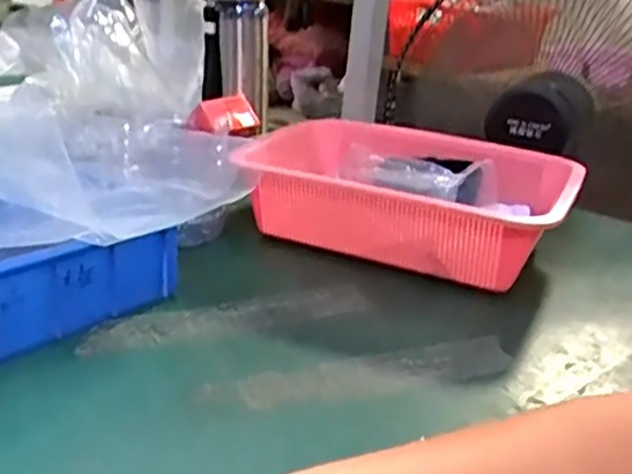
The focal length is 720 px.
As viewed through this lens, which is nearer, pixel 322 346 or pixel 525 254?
pixel 322 346

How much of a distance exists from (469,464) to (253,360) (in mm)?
244

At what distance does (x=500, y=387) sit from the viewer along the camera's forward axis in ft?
1.581

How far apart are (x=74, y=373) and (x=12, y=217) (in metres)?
0.156

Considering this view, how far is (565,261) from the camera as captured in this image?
0.693m

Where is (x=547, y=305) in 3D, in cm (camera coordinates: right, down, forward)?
(19.4, 5.8, 61.4)

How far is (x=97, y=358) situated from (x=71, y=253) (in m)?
0.072

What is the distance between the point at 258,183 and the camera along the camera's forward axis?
2.106 feet

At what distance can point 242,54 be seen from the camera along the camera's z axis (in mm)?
790

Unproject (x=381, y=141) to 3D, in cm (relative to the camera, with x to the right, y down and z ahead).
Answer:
(7.2, -10.4, 79.3)

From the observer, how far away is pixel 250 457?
0.410m

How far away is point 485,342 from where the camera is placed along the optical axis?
531mm

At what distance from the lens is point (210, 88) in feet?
2.635

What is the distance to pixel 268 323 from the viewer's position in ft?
1.771

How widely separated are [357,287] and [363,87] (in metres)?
0.281

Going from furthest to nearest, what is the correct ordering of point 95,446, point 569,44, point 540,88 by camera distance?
point 569,44 > point 540,88 > point 95,446

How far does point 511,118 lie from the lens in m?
0.825

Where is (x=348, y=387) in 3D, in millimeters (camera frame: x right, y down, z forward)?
(21, 98, 471)

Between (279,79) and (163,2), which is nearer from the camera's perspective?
(163,2)

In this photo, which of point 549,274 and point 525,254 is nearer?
point 525,254

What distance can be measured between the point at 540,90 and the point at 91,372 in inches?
22.20

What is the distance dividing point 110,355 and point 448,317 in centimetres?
25.4

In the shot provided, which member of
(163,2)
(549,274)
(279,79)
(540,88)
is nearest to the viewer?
(549,274)
